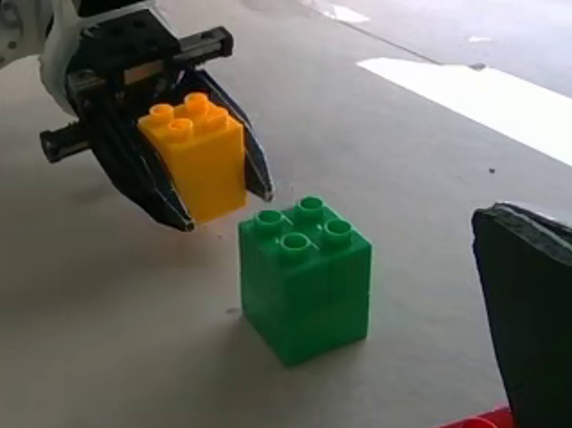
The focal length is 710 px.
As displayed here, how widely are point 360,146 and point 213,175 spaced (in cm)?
10.3

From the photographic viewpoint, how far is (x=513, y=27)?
0.498 metres

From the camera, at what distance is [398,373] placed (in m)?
0.234

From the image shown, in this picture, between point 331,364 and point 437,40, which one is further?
point 437,40

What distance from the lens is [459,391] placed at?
0.227 meters

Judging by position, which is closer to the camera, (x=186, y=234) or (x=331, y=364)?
(x=331, y=364)

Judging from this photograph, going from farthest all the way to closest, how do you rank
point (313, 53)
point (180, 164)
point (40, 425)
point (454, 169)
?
point (313, 53) → point (454, 169) → point (180, 164) → point (40, 425)

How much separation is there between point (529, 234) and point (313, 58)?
38.5 cm

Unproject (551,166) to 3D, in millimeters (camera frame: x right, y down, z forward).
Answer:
(116, -22, 339)

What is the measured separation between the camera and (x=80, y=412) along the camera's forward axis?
0.217 meters

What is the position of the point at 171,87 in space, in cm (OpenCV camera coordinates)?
(-5.2, -5.7, 31.8)

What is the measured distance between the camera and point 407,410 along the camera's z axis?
0.725ft

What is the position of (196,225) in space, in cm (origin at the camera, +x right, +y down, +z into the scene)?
(-3.8, 0.5, 30.1)

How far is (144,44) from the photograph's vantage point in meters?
0.301

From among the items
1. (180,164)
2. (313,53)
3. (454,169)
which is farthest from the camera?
(313,53)

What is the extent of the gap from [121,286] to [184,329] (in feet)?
0.112

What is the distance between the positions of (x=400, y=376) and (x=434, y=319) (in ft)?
0.101

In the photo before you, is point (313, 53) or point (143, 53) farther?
point (313, 53)

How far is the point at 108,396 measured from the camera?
0.223 meters

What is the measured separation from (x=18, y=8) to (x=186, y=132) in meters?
0.140

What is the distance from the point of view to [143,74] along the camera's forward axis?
0.304m

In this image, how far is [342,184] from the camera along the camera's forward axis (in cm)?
32.7

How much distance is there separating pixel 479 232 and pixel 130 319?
0.569 feet
